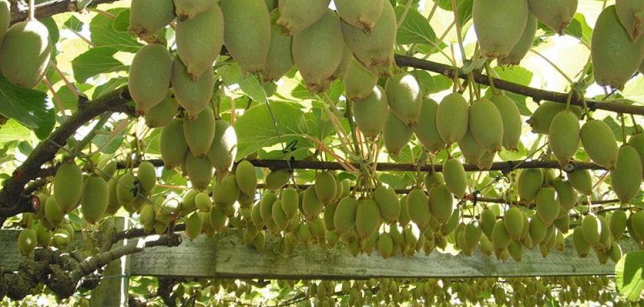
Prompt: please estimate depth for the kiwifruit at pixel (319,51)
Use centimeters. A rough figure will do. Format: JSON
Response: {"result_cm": 79}

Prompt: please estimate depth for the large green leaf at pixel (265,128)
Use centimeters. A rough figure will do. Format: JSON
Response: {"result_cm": 129}

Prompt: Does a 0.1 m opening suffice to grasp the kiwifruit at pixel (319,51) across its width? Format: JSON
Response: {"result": true}

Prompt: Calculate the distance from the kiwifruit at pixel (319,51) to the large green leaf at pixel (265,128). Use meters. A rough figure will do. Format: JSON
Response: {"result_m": 0.51}

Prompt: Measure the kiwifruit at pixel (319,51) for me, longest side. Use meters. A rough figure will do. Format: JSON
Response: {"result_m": 0.08}

